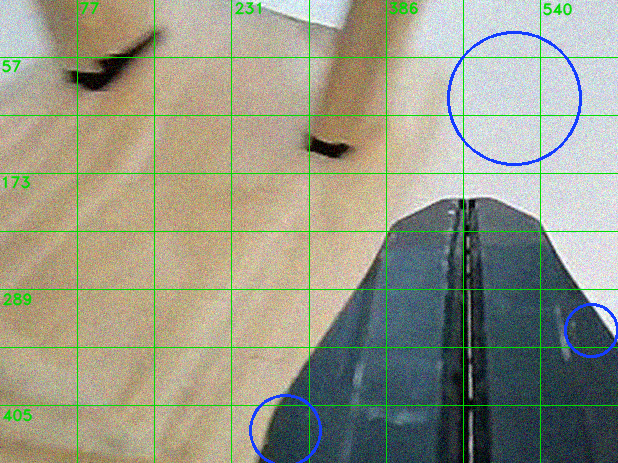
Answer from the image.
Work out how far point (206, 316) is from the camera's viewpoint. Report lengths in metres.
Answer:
0.217 m.
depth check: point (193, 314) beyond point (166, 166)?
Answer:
Nope.
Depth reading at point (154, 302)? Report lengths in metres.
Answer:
0.221 m.
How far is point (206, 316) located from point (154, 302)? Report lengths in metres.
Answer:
0.017 m.
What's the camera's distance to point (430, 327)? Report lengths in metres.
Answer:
0.066 m.
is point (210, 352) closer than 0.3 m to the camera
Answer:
Yep.
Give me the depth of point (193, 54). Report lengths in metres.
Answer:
0.295 m.
